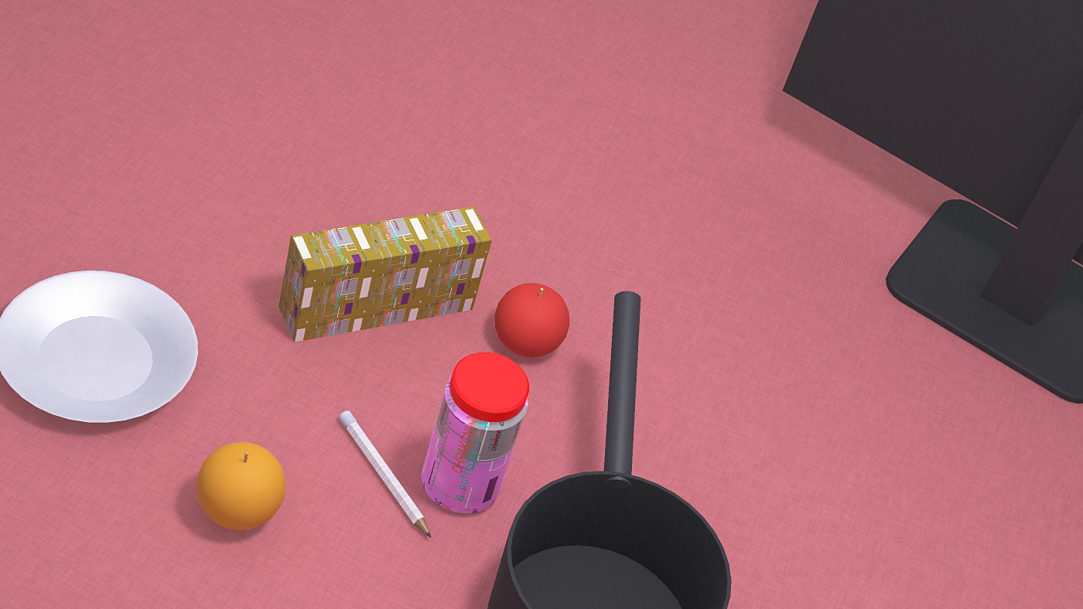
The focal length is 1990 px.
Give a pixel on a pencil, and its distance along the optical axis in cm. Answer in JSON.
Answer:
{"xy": [384, 471], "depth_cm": 158.2}

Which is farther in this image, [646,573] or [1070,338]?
[1070,338]

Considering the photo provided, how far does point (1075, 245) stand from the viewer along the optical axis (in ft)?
5.830

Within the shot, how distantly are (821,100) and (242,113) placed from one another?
542 millimetres

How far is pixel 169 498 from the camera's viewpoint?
1534 mm

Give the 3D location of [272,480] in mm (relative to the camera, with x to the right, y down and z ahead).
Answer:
(-203, 133, 1499)

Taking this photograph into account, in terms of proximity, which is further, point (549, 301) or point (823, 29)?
point (823, 29)

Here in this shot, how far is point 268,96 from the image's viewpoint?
1860 mm

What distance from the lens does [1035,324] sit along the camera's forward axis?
185.8 centimetres

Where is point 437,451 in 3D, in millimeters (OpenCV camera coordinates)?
(-81, 114, 1544)

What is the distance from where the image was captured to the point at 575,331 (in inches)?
68.59

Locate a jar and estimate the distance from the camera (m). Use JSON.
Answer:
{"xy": [475, 432], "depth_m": 1.502}

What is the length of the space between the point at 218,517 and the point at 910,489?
1.954ft

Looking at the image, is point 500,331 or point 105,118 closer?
point 500,331

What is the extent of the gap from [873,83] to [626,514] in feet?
1.711

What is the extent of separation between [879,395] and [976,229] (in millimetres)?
254

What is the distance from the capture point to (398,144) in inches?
72.98

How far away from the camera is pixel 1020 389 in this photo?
1811mm

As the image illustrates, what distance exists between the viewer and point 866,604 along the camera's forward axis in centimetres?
160.8
